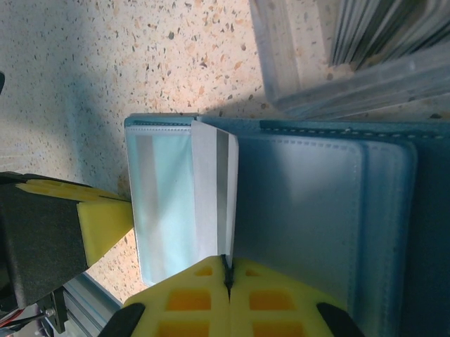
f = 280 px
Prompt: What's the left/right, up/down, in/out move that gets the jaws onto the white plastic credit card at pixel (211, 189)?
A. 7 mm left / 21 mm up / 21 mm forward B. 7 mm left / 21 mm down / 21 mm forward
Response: A.

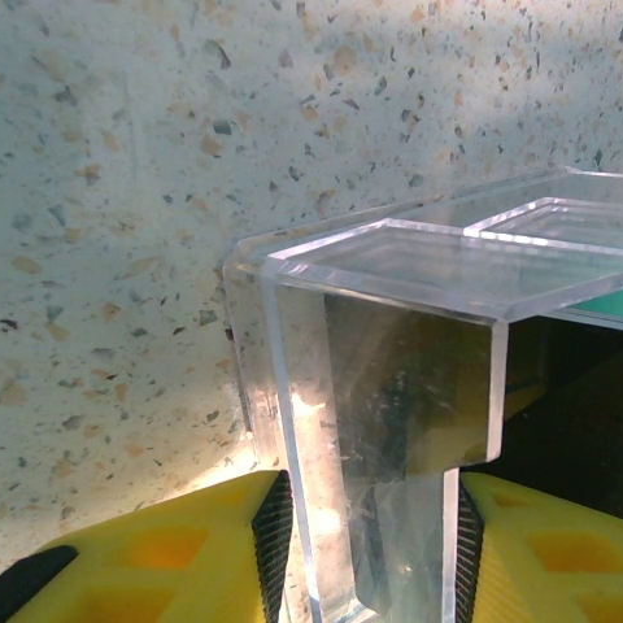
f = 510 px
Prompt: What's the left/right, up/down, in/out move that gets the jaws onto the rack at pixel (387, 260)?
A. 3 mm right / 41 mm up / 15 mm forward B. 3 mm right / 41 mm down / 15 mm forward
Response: A.

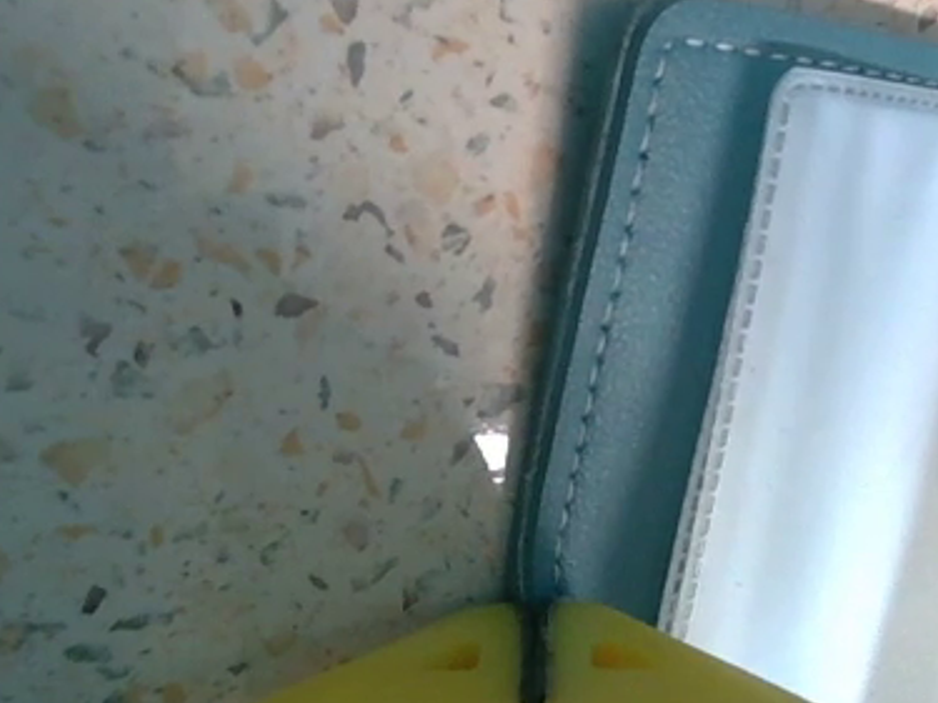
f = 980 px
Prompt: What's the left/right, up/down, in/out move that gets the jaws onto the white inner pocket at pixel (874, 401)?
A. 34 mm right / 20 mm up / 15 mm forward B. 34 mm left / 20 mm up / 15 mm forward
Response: A.

